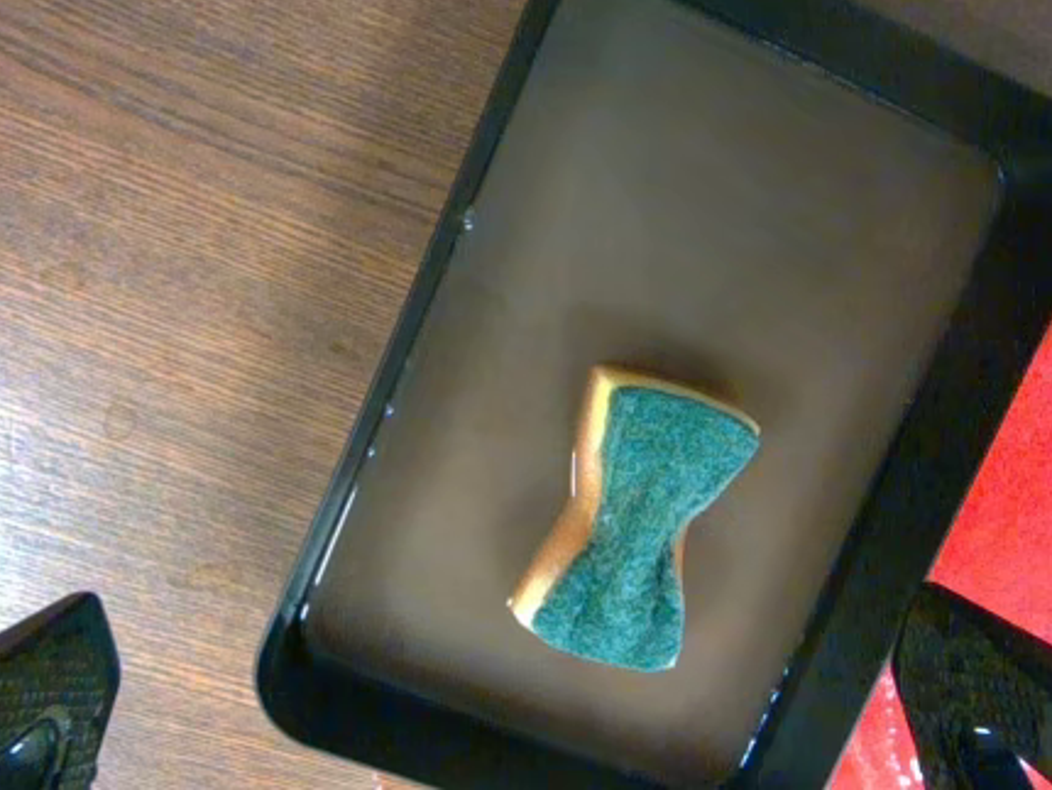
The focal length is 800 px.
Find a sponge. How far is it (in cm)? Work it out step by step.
Pixel: (664, 439)
Endpoints: (585, 656), (682, 387)
Apparent size = √((682 - 585)² + (656 - 387)²) = 286 px
Real size ≈ 9.2 cm
Distance from the camera = focal length · real size / apparent size = 800 · 9.2 / 286 = 25.7 cm
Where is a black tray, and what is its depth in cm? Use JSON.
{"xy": [343, 712], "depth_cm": 26.2}
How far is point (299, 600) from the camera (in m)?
0.270
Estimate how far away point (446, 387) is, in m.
0.270
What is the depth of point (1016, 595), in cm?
29.6
